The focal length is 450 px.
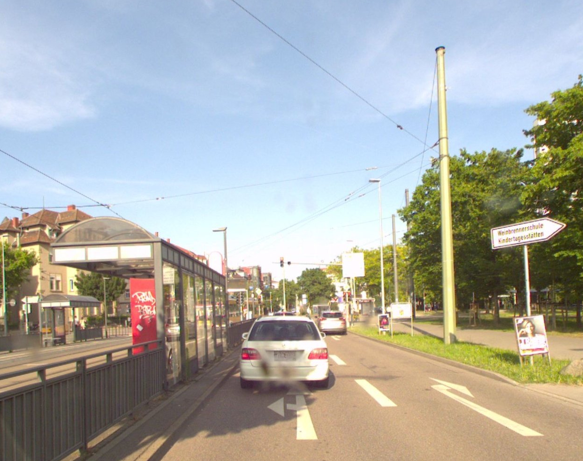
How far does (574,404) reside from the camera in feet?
23.2

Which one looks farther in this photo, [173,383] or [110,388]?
[173,383]

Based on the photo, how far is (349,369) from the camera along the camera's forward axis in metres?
11.7

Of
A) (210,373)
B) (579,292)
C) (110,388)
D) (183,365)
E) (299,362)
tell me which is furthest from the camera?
(579,292)

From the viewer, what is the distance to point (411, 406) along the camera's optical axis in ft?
22.8

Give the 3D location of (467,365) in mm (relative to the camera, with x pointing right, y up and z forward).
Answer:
(4532, -3445, 11419)

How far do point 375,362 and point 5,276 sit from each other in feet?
152

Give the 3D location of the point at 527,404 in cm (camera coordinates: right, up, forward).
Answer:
(376, -274, 699)

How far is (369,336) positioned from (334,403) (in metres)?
18.6

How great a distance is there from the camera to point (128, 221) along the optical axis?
7614 mm

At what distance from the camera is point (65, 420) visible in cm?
386

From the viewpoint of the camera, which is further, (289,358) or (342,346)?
(342,346)

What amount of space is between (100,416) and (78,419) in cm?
54

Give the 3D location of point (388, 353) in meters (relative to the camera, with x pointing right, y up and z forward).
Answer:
(3.51, -4.43, 16.14)

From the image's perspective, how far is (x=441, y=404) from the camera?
23.3 feet

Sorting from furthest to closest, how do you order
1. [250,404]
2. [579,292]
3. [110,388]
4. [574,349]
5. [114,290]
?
[114,290]
[579,292]
[574,349]
[250,404]
[110,388]

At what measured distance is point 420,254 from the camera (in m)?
33.4

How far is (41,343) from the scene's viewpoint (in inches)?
964

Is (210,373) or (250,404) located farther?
(210,373)

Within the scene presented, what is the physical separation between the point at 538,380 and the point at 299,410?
5.25m

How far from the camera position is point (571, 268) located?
2055 cm

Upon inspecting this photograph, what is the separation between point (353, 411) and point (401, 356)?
8.97 metres

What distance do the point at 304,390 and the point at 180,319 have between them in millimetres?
2786
